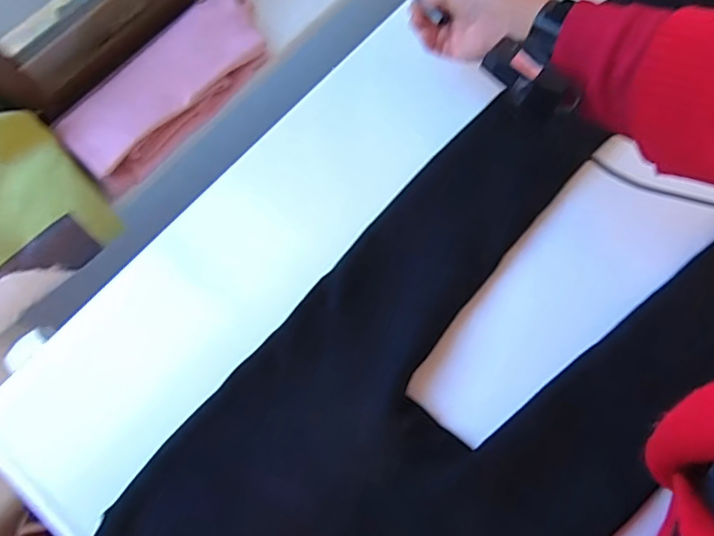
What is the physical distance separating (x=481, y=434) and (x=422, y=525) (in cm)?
9.6

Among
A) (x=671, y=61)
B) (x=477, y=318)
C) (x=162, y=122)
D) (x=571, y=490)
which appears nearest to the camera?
(x=671, y=61)

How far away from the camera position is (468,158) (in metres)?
0.551

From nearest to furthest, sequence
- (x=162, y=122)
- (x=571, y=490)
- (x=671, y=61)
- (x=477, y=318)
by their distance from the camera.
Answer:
1. (x=671, y=61)
2. (x=571, y=490)
3. (x=477, y=318)
4. (x=162, y=122)

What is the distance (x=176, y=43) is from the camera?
62.8cm

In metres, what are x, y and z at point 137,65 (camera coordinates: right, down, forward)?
(-0.253, -0.234, 0.623)

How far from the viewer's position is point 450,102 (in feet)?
2.066

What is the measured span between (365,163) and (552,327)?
0.284 meters

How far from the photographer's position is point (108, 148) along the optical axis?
586mm

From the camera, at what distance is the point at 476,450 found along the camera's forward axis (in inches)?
18.94

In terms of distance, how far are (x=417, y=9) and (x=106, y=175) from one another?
0.377m

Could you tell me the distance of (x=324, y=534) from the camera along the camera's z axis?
446mm

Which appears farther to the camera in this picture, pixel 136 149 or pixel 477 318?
pixel 136 149

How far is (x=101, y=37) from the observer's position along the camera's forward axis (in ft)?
2.010

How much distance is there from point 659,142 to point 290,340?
35.8 cm

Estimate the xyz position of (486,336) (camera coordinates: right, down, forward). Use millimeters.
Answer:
(130, 69, 524)

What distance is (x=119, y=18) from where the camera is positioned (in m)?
0.614

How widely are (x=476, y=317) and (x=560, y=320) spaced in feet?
0.272

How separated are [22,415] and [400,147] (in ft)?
1.587

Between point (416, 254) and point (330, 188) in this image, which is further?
point (330, 188)

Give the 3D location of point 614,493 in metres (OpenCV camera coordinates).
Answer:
(0.225, 0.197, 0.453)

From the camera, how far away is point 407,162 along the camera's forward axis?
25.28 inches

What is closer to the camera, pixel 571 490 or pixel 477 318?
pixel 571 490
